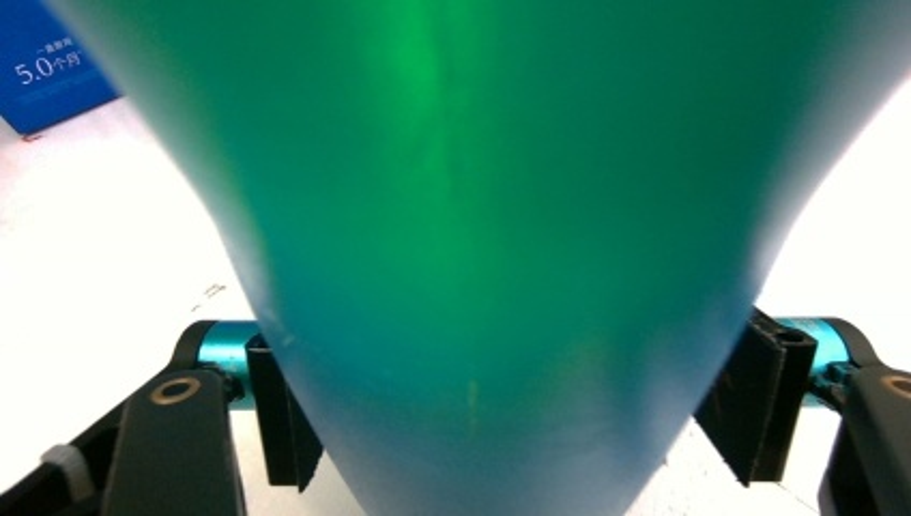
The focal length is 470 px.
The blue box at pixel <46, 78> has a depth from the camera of 26.5 cm.
